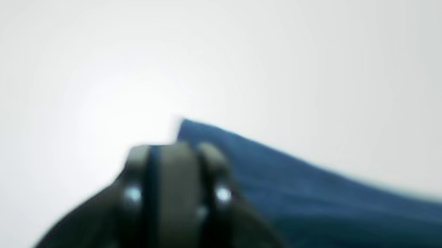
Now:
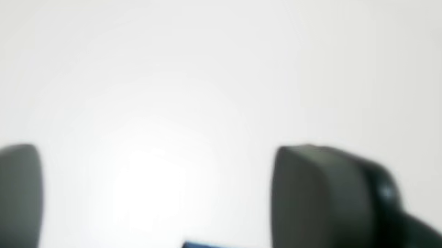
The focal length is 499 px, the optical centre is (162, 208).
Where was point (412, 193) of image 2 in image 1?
[410, 97]
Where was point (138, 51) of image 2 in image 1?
out of view
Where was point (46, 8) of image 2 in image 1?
out of view
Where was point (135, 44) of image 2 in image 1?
out of view
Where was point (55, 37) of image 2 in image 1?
out of view
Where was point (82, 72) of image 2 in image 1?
out of view
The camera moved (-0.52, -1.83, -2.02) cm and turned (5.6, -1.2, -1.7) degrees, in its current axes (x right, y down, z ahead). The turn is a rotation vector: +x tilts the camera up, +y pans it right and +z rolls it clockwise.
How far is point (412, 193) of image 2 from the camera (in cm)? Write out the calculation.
Same point in image 1: (410, 97)
Lens distortion: small
Without the rotation = (410, 97) rotated by (-5.6, 1.2, 1.7) degrees = (422, 154)
Disparity in y = 154 - 193 = -39 px
Pixels from centre = 154 - 208 = -54 px
Depth = (focal length * move down - pixels from centre * move ahead) / disparity = (499 * (-1.83) - (-54) * (-2.02)) / (-39) = (-913.17 - 109.08) / (-39) = -1022.25 / (-39) = 26.2 cm
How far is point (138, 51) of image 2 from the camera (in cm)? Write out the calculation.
Same point in image 1: out of view, so can't triangulate
Depth by eye ~ 29.7 cm
